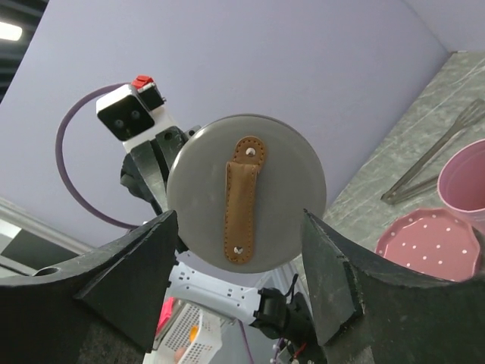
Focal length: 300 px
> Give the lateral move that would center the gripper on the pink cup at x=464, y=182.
right: 0.304 m
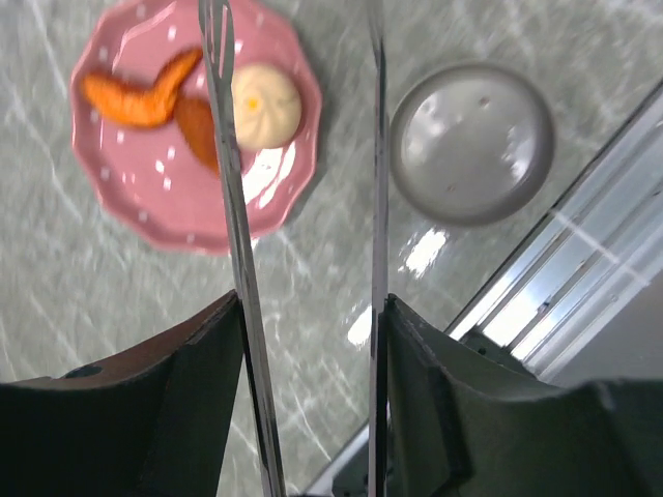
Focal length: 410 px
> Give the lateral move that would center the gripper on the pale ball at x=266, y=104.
left: 0.039 m
